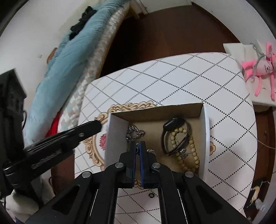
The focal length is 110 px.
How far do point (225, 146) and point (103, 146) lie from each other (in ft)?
1.00

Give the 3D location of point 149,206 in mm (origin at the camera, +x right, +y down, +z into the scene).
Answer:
(29, 210, 183)

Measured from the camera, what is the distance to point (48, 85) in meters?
0.35

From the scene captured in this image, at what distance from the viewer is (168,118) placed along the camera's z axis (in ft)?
0.69

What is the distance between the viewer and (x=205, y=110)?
128 millimetres

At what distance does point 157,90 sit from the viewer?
0.832ft

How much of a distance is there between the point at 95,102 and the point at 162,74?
9.85 inches

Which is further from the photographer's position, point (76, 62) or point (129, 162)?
point (76, 62)

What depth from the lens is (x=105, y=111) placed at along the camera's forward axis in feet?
1.05

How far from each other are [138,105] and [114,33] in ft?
2.54

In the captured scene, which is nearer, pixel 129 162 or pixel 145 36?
pixel 129 162

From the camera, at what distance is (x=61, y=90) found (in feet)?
1.26

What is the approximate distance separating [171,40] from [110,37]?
61.1 centimetres

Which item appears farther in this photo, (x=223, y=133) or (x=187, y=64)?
(x=187, y=64)

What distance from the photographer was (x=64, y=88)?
1.291ft

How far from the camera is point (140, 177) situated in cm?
21.6

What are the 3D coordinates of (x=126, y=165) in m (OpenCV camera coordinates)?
(-0.008, 0.040, 0.081)
